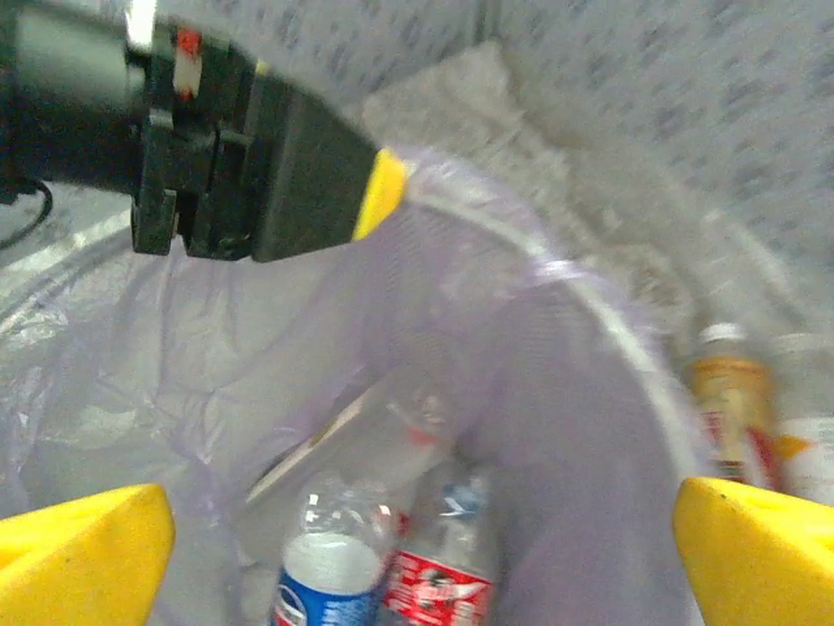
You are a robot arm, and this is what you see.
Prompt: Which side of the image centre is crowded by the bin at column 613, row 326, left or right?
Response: right

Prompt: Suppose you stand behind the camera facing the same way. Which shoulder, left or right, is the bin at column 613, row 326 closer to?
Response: right

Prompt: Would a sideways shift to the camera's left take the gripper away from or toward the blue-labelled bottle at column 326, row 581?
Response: toward

